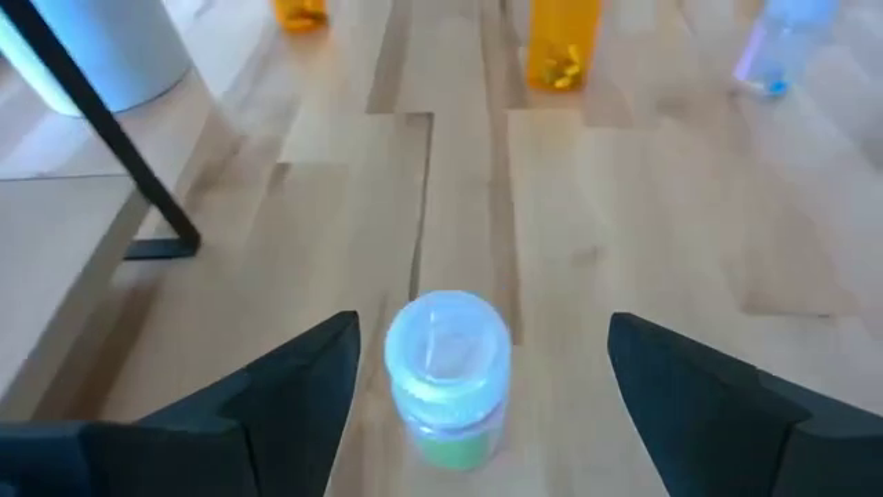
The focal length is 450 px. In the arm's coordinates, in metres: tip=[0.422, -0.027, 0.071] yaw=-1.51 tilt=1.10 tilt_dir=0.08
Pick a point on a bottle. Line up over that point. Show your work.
Bottle: pixel (446, 366)
Spot straight below the gripper: (486, 360)
Gap right in the picture: about -0.010 m
Gap up in the picture: about -0.001 m
Picture right, in the arm's axes = (cos(yaw), sin(yaw)) = (cos(-1.51), sin(-1.51)) = (0.061, -0.998)
Picture up, in the arm's axes = (-sin(yaw), cos(yaw)) = (0.998, 0.061)
Move = gap right * picture right + gap up * picture up = -0.010 * (0.061, -0.998) + (-0.001) * (0.998, 0.061) = (-0.002, 0.010) m
Goal = tip + move = (0.422, -0.027) + (-0.002, 0.010) = (0.420, -0.017) m
Distance to move = sqrt((-0.002)^2 + 0.010^2) = 0.010 m
Lined up before the move (within 0.02 m)? 0.010 < 0.02, so yes
